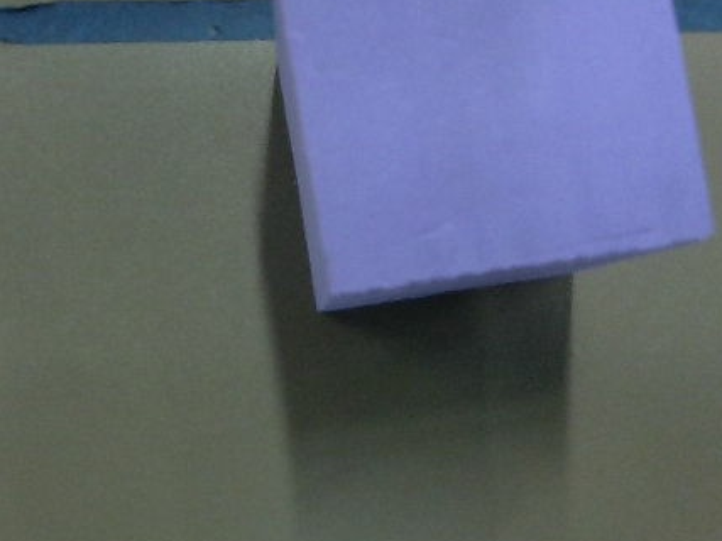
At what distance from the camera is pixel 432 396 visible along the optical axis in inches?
6.95

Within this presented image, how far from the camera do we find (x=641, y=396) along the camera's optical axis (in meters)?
0.18

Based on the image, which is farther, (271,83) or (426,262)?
(271,83)

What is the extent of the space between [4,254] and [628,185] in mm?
130

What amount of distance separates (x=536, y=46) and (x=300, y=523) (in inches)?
4.31

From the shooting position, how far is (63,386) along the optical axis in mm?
169

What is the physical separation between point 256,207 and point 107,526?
79 mm

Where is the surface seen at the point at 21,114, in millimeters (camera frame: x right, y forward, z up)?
(-77, 174, 36)

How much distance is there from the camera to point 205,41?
0.18 metres

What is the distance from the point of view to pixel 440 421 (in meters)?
0.18

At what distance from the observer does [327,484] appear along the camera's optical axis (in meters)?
0.17

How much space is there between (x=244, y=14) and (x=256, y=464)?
0.10m

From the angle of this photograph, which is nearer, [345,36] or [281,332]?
[345,36]

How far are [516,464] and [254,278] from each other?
0.07 meters

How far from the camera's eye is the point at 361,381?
0.17 metres

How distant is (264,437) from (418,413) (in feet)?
0.11

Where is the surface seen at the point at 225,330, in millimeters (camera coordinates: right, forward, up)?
(-30, 173, -13)

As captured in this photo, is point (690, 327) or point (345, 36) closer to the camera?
point (345, 36)

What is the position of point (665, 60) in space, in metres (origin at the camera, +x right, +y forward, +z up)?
(0.046, 0.125, 0.032)

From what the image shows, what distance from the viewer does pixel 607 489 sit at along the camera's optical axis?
178 mm

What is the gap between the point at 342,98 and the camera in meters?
0.12
